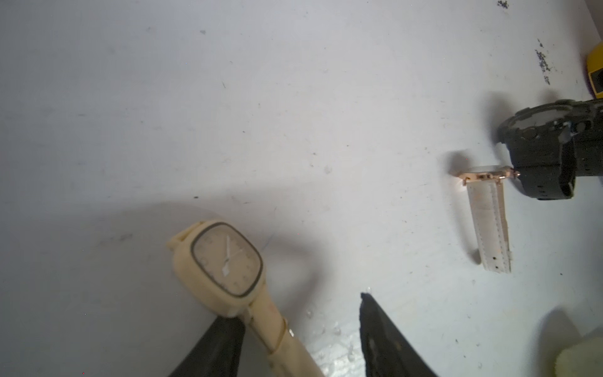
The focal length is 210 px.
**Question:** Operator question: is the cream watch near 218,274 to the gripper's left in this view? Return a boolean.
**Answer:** True

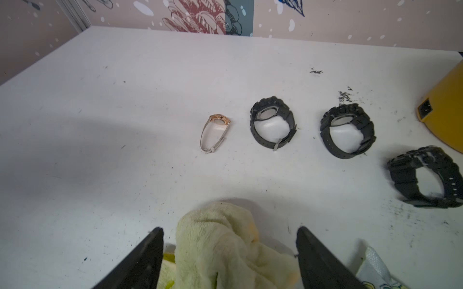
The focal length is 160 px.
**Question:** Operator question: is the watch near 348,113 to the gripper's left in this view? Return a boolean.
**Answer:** False

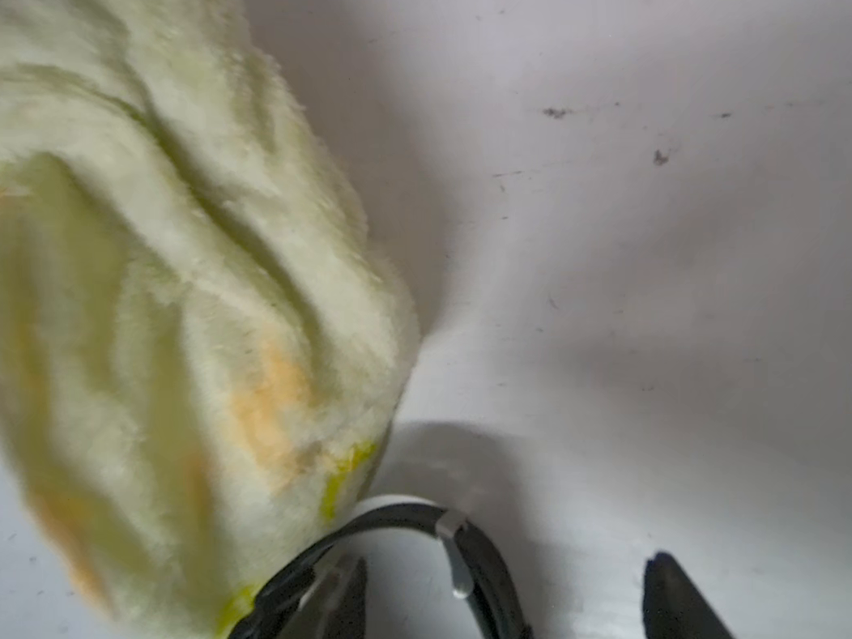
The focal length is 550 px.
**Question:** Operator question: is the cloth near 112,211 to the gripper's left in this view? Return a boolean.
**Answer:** True

